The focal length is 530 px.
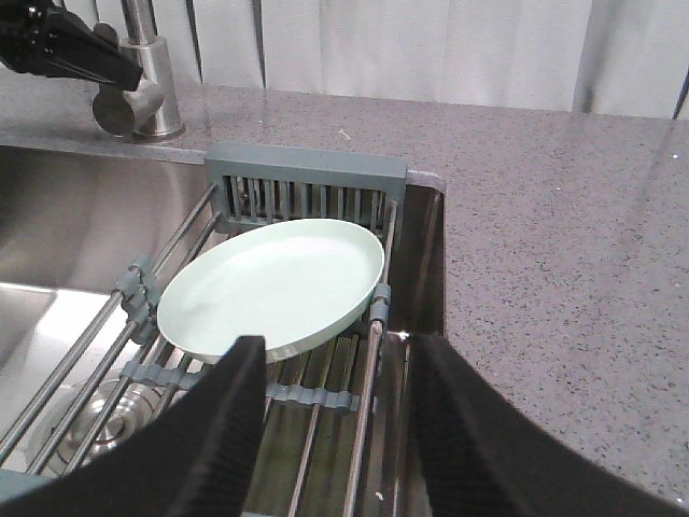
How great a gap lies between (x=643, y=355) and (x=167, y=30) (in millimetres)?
605

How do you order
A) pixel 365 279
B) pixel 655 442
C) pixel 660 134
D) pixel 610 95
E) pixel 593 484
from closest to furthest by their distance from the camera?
1. pixel 593 484
2. pixel 655 442
3. pixel 365 279
4. pixel 660 134
5. pixel 610 95

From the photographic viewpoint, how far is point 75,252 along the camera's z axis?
2.032ft

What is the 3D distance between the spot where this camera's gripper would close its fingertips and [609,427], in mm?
215

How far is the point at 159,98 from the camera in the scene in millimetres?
519

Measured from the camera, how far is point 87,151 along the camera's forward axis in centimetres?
55.1

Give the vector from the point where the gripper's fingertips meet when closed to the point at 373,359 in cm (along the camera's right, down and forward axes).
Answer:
(1.7, 4.5, 20.7)

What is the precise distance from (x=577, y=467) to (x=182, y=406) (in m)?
0.058

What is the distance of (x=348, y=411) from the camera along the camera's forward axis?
37.1cm

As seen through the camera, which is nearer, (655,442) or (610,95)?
(655,442)

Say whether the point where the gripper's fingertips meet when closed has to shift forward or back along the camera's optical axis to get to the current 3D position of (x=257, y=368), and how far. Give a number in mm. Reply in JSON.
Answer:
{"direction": "back", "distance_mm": 17}

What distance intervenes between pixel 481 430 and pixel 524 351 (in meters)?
0.255

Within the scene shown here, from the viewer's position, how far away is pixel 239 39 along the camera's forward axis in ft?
2.091

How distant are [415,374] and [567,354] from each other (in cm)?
23.0

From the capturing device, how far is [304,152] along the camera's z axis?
1.726 feet

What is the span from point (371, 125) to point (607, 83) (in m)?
0.268

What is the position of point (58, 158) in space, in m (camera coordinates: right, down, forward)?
(-0.295, -0.080, 0.556)

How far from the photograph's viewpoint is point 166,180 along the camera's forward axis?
54.9 cm

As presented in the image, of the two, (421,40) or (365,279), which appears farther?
(421,40)

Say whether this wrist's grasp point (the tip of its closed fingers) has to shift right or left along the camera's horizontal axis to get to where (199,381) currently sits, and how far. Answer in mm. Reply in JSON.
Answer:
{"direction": "left", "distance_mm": 25}

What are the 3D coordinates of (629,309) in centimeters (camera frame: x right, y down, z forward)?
(18.2, 4.7, 34.6)

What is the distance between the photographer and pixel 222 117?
598mm

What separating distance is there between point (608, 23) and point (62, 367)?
59.9cm

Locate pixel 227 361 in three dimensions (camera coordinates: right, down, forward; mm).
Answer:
(-22, 23, 100)

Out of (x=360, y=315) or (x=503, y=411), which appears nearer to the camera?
(x=503, y=411)

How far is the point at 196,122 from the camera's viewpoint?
58.7 centimetres

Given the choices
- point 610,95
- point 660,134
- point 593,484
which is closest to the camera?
point 593,484
